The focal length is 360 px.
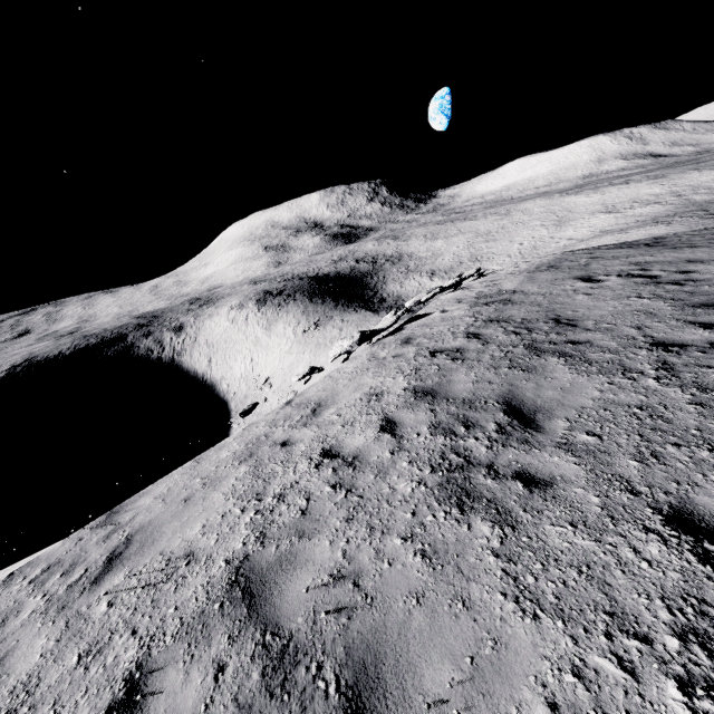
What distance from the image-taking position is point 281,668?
2.75 meters

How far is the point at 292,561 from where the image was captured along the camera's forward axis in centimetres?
368

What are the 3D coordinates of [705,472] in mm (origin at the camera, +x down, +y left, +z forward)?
(1109, -3347, 3428)

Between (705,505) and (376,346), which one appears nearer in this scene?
(705,505)

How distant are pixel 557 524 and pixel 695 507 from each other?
115cm

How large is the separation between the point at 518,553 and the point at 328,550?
1819mm

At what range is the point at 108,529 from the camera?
18.2 feet

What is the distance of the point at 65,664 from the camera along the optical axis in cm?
332

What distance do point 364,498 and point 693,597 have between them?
2.89 metres

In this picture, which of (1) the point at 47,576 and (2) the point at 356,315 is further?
(2) the point at 356,315

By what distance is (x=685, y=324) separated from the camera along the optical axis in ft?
21.2

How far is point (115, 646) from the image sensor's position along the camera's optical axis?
3326mm

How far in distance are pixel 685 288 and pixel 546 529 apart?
8013mm

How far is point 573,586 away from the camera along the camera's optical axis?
277cm

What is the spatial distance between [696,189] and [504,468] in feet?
290

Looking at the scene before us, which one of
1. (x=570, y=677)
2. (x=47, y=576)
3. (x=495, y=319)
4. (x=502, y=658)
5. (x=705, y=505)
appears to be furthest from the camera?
(x=495, y=319)

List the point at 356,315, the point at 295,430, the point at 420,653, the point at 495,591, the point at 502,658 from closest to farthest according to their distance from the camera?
the point at 502,658 → the point at 420,653 → the point at 495,591 → the point at 295,430 → the point at 356,315

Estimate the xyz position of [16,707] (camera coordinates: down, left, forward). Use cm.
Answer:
(300, 292, 306)

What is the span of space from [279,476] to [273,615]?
2.30 metres

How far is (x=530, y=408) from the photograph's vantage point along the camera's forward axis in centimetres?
517

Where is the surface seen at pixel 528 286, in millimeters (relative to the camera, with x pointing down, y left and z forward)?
(-2373, -5738, 11961)

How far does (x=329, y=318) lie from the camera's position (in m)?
68.1

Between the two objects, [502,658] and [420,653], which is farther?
[420,653]
